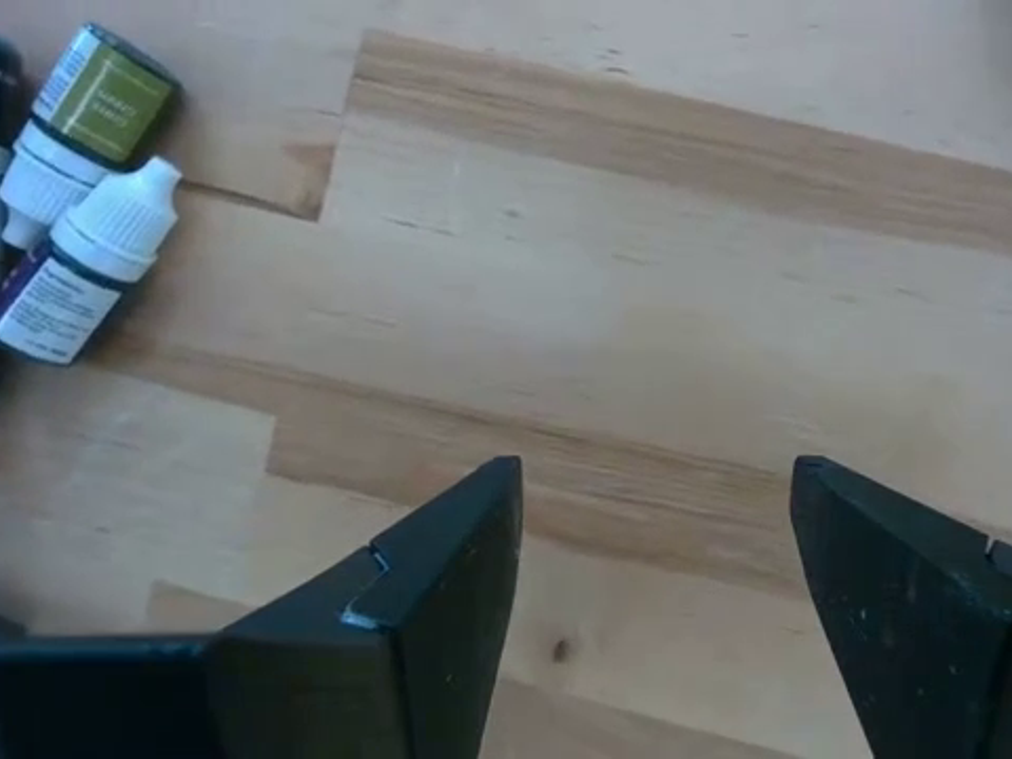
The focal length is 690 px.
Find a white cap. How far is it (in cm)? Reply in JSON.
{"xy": [51, 178], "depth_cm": 13.8}
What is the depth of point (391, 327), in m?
0.150
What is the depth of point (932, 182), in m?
0.142
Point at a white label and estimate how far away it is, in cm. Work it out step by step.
Pixel: (47, 325)
Edge pixels: (26, 352), (80, 279)
Size in pixels = sqrt((80 - 26)^2 + (352 - 279)^2) = 91 px
Actual size: about 1.8 cm
Depth = focal length * actual size / size in pixels = 690 * 1.8 / 91 = 13.6 cm
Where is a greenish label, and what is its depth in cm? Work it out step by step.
Pixel: (102, 95)
Edge pixels: (76, 139), (128, 57)
Size in pixels = sqrt((128 - 76)^2 + (139 - 57)^2) = 97 px
Actual size: about 2.0 cm
Depth = focal length * actual size / size in pixels = 690 * 2.0 / 97 = 14.2 cm
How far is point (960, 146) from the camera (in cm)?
14.2
